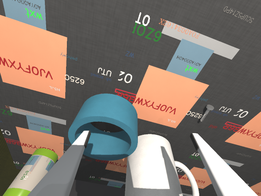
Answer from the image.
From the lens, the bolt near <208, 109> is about 0.184m away.
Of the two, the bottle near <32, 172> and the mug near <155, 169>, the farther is the bottle.
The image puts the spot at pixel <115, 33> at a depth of 0.141m.
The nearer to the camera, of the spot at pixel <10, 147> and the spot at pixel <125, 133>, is the spot at pixel <125, 133>.
